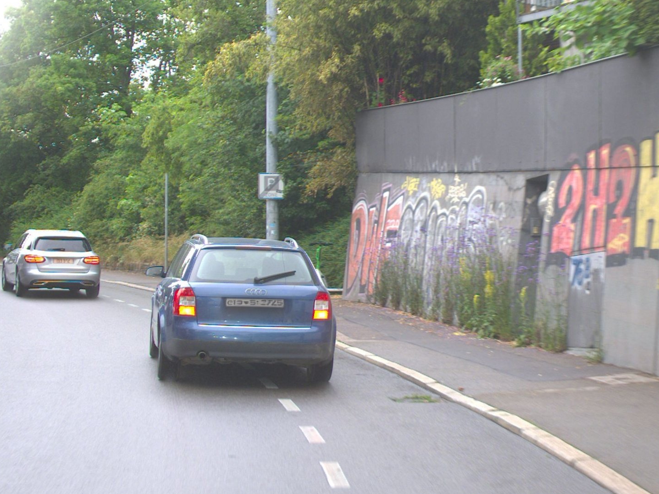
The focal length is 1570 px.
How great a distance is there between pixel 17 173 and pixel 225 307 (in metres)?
52.8

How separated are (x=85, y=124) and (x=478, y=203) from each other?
38341mm

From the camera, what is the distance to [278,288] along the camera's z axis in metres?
14.5

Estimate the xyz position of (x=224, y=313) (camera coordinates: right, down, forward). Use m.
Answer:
(-0.96, 0.60, 14.33)

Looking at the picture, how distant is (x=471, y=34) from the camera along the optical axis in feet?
106

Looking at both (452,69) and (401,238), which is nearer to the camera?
(401,238)

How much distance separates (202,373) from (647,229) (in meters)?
4.97

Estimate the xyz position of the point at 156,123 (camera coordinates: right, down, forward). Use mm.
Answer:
(-5955, -4205, 54188)

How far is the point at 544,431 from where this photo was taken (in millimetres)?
11661

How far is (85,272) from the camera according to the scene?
33.3m

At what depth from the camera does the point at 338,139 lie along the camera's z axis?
1468 inches

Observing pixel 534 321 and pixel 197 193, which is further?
pixel 197 193

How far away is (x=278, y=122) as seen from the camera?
128 ft

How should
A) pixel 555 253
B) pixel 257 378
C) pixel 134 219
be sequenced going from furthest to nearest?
pixel 134 219, pixel 555 253, pixel 257 378

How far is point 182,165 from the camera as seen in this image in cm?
4890

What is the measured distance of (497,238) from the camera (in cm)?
2221

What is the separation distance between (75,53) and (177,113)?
11048 millimetres

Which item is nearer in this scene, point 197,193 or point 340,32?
point 340,32

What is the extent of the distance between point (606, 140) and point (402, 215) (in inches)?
435

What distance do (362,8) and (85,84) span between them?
28606mm

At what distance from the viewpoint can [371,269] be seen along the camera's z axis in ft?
98.5

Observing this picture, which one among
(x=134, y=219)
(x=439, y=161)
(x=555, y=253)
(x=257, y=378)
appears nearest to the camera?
(x=257, y=378)

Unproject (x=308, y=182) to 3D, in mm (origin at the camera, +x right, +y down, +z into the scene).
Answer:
(-468, -1465, 36004)
